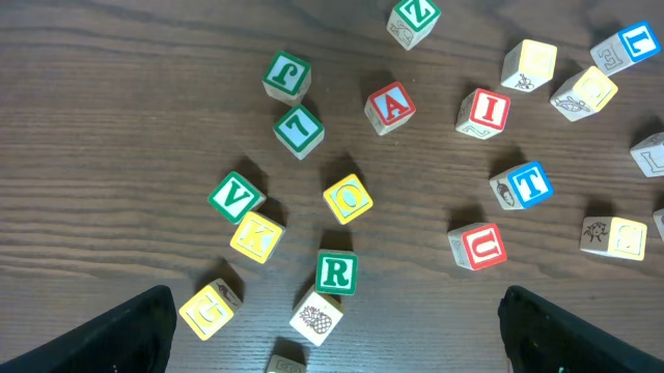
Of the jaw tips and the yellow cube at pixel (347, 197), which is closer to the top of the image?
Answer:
The yellow cube at pixel (347, 197)
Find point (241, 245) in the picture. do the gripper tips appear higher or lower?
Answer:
Lower
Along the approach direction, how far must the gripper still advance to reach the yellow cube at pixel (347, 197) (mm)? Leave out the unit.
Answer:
159
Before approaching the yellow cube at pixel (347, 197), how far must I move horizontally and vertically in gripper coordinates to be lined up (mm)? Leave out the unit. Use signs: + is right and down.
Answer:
[10, 49]
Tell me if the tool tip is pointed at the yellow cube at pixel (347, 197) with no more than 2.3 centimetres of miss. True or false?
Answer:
False
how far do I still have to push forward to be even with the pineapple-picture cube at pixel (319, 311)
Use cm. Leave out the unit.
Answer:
11
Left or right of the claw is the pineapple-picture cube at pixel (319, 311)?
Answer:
left
